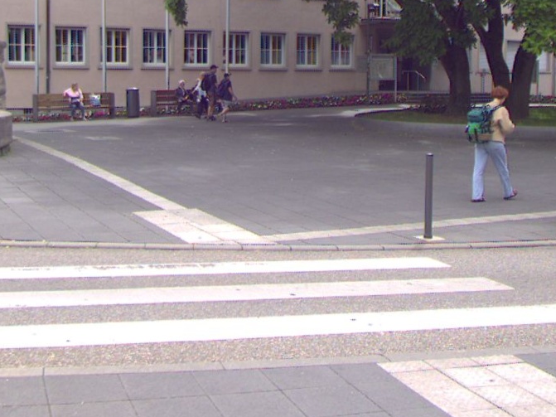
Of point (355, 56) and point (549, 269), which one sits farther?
point (355, 56)

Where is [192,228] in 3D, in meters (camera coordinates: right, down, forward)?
(-0.93, 0.20, 8.85)

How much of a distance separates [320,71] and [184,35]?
7.12 m

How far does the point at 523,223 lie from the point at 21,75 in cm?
2575

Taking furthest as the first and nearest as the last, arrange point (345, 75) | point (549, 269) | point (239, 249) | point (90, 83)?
point (345, 75), point (90, 83), point (239, 249), point (549, 269)

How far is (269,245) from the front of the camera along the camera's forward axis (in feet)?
27.3

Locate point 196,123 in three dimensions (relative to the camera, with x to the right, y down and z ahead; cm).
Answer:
(-220, -223, 2189)

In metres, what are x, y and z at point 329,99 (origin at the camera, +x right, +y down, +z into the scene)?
(2.09, -4.31, 33.62)

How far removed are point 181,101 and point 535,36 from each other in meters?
17.1

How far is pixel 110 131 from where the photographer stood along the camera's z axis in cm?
1853

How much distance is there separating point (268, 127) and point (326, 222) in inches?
445

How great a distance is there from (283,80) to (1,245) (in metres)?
30.5

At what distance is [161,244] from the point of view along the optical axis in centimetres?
817

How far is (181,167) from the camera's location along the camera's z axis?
13230 mm

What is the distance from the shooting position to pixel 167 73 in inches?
1364

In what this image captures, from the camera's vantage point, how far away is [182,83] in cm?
3002

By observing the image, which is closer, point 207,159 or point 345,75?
point 207,159

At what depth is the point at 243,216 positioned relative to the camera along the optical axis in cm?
964

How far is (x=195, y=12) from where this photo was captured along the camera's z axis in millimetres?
34819

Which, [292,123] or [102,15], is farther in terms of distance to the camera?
[102,15]

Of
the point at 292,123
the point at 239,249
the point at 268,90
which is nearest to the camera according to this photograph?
the point at 239,249

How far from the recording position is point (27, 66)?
31.5 m

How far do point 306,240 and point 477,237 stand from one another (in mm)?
1929
